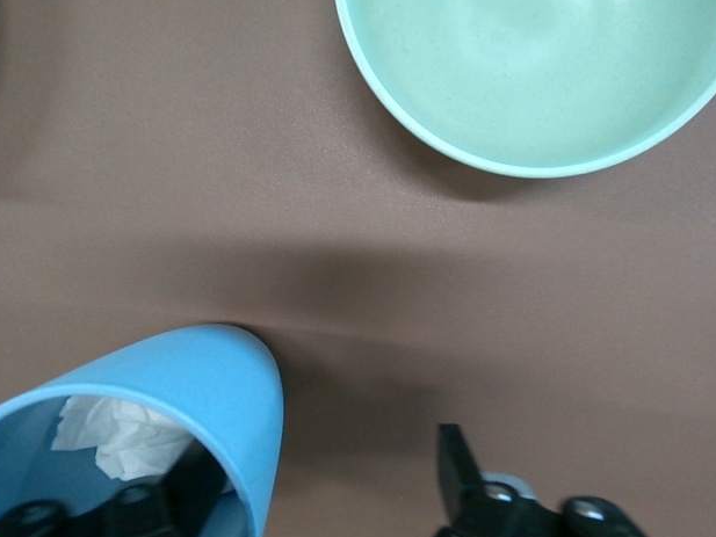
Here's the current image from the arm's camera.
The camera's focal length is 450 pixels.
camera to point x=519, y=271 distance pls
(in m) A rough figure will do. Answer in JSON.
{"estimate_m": 0.21}
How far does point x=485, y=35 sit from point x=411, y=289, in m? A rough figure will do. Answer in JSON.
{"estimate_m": 0.11}
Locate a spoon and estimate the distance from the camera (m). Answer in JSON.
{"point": null, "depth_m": null}
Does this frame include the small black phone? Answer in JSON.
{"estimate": false}
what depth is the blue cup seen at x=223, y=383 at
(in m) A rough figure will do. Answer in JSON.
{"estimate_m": 0.14}
